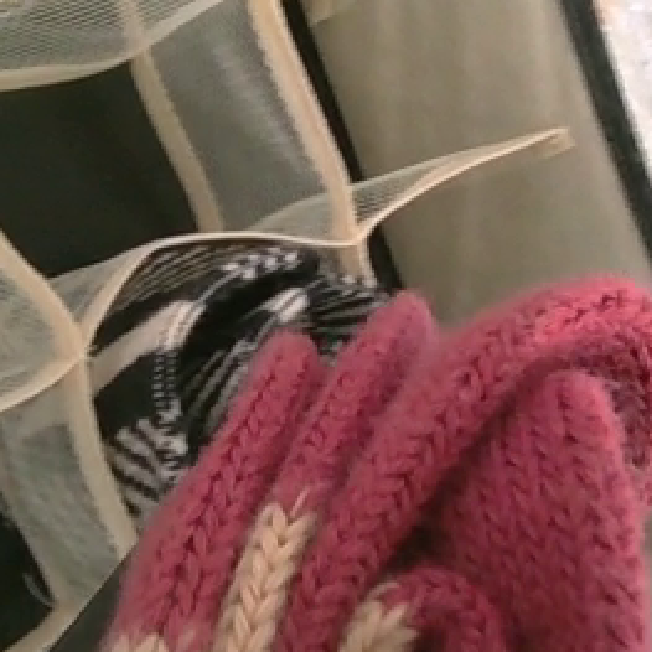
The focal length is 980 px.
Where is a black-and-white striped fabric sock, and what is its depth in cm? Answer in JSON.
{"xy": [187, 326], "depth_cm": 18.3}
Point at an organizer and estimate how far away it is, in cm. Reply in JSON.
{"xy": [313, 30], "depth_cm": 32.1}
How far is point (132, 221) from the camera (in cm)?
27.6
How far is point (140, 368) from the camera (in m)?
0.18
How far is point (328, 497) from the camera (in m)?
0.06
